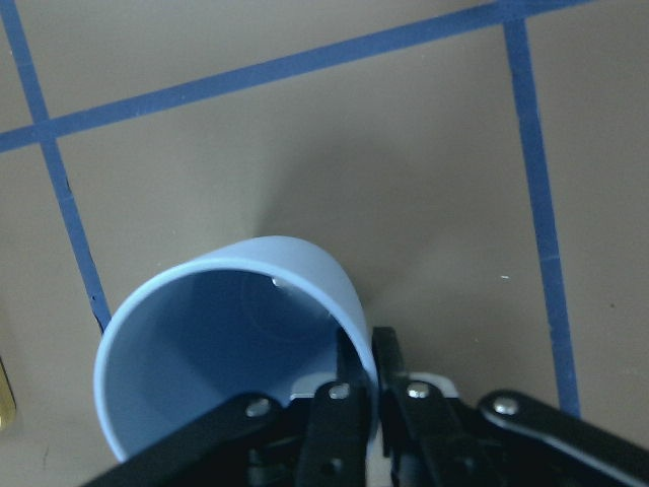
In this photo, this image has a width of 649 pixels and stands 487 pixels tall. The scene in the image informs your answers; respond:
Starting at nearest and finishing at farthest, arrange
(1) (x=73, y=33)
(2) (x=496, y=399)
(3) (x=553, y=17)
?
(2) (x=496, y=399)
(3) (x=553, y=17)
(1) (x=73, y=33)

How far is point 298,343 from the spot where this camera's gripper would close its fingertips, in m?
0.10

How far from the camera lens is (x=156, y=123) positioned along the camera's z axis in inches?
9.41

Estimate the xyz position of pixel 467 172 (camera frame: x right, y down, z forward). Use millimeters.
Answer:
(65, -33, 227)

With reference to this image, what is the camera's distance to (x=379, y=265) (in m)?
0.24

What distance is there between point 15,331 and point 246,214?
0.16 metres

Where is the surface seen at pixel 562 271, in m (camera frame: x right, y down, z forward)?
(0.112, 0.014, 0.232)

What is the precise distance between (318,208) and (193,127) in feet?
0.24

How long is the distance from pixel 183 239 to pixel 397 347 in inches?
5.93

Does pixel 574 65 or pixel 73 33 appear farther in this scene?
pixel 73 33

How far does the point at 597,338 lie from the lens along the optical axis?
23.7cm

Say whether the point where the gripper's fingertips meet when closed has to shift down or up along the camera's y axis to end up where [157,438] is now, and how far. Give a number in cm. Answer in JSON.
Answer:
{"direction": "down", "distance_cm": 2.6}

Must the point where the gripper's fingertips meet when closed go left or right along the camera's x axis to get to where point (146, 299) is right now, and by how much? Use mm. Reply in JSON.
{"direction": "left", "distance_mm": 68}

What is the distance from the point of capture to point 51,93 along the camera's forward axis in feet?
0.80

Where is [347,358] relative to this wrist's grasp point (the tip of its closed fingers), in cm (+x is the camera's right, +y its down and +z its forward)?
(-0.7, -0.5, -2.4)

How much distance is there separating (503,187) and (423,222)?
41 millimetres

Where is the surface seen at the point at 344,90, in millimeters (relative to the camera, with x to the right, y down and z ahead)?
(6, -72, 225)

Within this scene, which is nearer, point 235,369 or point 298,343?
point 235,369

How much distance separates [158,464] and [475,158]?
0.615 feet

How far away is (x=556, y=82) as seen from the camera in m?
0.21

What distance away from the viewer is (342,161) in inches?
9.16

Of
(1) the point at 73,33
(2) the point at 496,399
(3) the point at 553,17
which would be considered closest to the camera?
(2) the point at 496,399

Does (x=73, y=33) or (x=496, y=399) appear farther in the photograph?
(x=73, y=33)

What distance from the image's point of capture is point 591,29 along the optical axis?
20.8 cm

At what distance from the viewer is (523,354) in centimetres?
24.3

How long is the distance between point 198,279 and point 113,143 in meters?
0.10

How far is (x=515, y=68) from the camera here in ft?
0.70
